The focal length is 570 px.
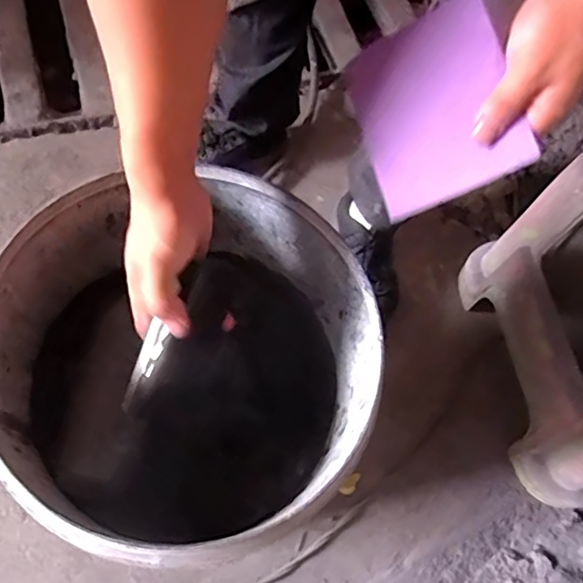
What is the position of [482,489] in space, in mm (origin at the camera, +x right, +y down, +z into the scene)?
(254, 263, 755)

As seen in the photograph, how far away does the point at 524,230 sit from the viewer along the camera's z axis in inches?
29.50

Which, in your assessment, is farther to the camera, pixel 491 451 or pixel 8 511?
pixel 491 451

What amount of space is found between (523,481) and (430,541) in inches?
6.03

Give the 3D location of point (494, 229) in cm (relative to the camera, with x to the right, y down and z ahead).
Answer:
(33.2, -10.2, 94.5)

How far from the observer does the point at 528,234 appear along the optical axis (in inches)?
29.06

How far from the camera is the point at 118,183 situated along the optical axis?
47.1 centimetres

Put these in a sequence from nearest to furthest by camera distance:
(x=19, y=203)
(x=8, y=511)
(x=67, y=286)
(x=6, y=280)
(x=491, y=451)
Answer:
(x=6, y=280) → (x=67, y=286) → (x=8, y=511) → (x=491, y=451) → (x=19, y=203)

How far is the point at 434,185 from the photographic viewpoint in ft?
1.431

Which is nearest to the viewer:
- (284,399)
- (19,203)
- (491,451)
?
(284,399)

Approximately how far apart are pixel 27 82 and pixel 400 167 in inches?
34.05

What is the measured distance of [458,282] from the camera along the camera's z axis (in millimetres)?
905

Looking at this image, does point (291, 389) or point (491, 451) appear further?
point (491, 451)

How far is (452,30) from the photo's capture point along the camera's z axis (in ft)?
1.390

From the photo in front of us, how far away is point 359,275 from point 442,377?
436mm

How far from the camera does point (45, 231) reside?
44.8cm

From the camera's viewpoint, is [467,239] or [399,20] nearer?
[467,239]

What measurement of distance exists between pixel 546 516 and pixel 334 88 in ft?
2.602

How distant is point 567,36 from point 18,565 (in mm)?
747

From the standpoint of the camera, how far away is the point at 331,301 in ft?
1.711

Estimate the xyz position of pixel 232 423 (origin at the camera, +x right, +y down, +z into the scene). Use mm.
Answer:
(-59, 132, 562)

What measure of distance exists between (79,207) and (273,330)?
235 millimetres

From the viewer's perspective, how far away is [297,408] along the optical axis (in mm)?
580
